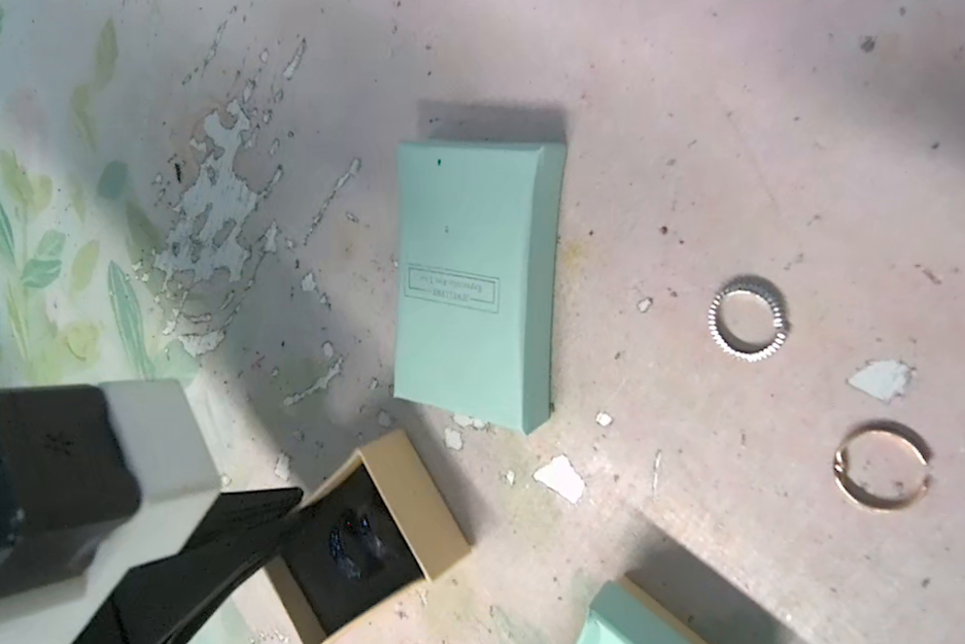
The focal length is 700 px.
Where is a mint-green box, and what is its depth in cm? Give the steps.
Position in the image: (475, 194)
Endpoints: (473, 417), (481, 143)
Size in the image = √((481 - 473)² + (417 - 143)²) = 274 px
Physical size ≈ 7.8 cm
Depth = focal length × physical size / size in the image = 700 × 7.8 / 274 = 19.9 cm
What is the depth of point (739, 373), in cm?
18.9
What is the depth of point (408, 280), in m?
0.224
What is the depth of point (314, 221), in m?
0.265
